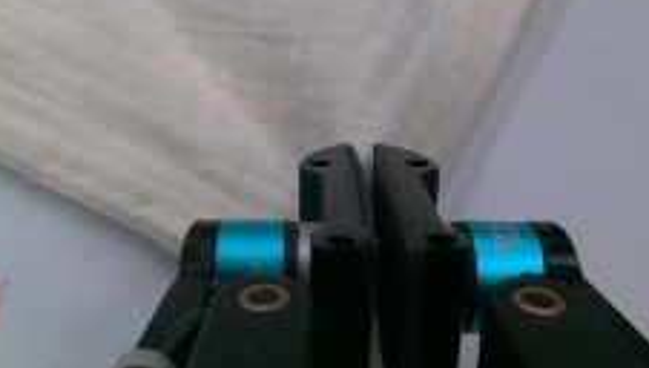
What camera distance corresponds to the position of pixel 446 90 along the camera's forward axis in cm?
14.4

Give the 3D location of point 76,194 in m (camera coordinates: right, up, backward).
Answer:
(-0.052, -0.002, -0.128)

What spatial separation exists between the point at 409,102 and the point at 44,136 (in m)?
0.08

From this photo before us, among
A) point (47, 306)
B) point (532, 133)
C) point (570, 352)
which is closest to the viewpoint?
point (570, 352)

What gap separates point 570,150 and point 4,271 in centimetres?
12.0

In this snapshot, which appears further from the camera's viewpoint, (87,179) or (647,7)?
(647,7)

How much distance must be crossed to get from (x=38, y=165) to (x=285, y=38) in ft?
0.21

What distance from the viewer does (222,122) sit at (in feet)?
0.45

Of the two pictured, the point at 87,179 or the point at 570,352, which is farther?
the point at 87,179

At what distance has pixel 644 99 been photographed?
145 millimetres

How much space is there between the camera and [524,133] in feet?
0.46

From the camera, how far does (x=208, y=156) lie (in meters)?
0.13

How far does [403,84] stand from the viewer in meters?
0.14

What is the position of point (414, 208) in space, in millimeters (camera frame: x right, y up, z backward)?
(12, -3, -87)

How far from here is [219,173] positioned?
0.403 feet

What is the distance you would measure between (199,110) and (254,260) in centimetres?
6.4

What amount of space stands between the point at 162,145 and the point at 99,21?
0.135 ft

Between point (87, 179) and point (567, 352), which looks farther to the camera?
point (87, 179)

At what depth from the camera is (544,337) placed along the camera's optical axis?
0.218ft

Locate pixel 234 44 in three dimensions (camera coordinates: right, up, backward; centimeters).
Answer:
(-2.2, 3.4, -14.9)

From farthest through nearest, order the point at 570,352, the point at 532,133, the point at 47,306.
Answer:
the point at 532,133, the point at 47,306, the point at 570,352

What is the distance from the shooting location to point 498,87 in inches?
5.71

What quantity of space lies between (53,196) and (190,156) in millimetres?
30
